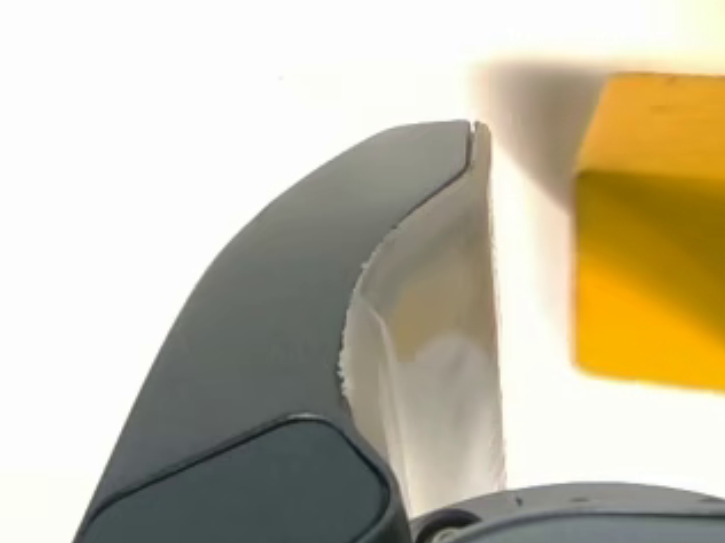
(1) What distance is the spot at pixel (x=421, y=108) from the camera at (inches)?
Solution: approx. 7 inches
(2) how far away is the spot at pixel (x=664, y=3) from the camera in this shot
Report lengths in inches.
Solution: approx. 6 inches
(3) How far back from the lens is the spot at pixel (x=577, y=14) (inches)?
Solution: approx. 6 inches
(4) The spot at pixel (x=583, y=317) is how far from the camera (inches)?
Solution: approx. 5 inches
